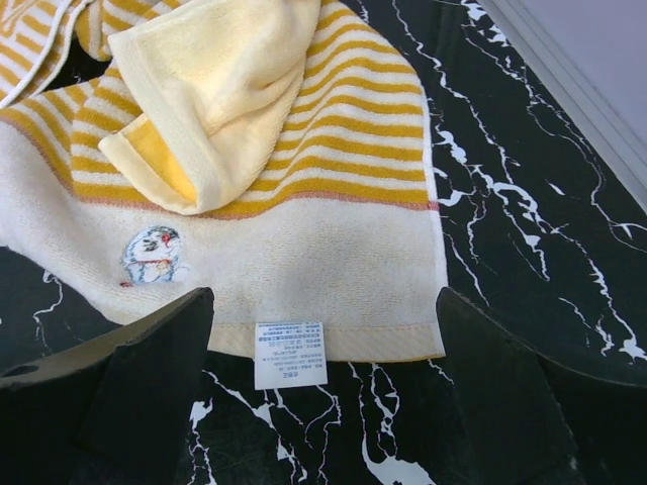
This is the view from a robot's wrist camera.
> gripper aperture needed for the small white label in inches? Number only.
1.4
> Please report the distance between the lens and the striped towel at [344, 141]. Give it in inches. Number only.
9.5
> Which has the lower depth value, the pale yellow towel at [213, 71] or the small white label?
small white label
